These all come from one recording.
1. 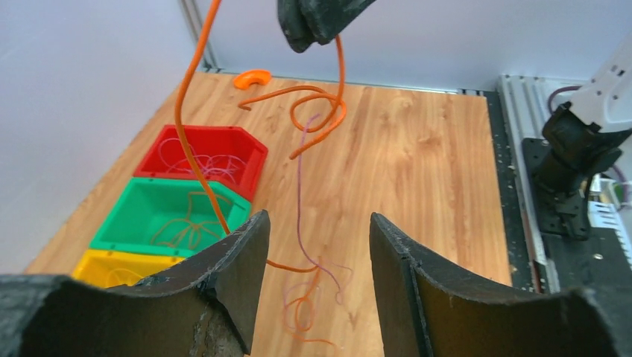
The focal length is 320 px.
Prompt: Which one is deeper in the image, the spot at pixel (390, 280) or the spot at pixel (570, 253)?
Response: The spot at pixel (570, 253)

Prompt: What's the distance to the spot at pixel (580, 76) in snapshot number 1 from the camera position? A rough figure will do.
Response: 691 mm

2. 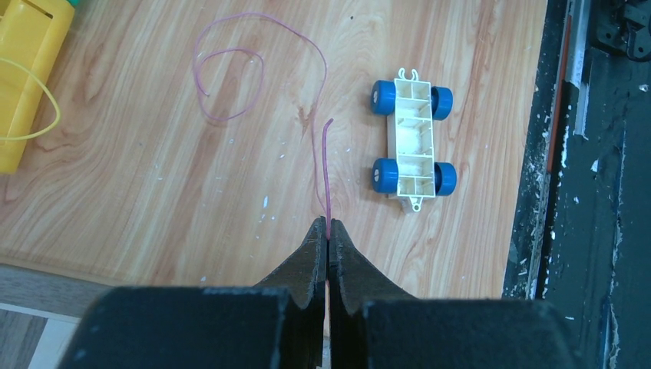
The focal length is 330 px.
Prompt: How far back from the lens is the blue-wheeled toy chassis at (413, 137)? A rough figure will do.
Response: 264 mm

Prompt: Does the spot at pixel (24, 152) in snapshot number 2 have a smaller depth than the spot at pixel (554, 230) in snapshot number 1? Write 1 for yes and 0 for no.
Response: 1

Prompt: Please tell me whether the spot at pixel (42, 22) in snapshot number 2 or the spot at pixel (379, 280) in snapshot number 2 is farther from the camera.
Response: The spot at pixel (42, 22) in snapshot number 2

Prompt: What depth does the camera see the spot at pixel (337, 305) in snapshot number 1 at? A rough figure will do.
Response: 430 mm

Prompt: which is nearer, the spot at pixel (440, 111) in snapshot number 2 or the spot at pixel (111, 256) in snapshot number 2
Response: The spot at pixel (111, 256) in snapshot number 2

